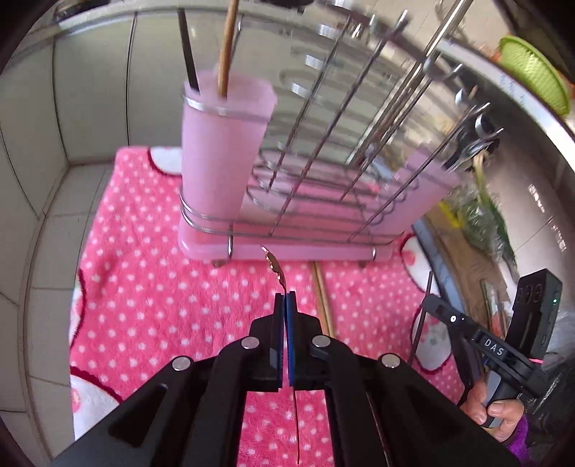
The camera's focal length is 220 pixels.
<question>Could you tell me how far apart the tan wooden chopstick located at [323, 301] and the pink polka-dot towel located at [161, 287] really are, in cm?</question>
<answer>17.1 centimetres</answer>
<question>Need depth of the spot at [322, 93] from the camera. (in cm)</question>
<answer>81.3 centimetres</answer>
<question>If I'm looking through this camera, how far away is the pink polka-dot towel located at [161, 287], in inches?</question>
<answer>7.3 inches</answer>
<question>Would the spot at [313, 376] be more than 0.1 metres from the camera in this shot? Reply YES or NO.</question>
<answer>NO</answer>
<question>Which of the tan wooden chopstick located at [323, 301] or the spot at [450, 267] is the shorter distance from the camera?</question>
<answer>the tan wooden chopstick located at [323, 301]</answer>
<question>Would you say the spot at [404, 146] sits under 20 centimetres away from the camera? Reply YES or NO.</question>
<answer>NO</answer>
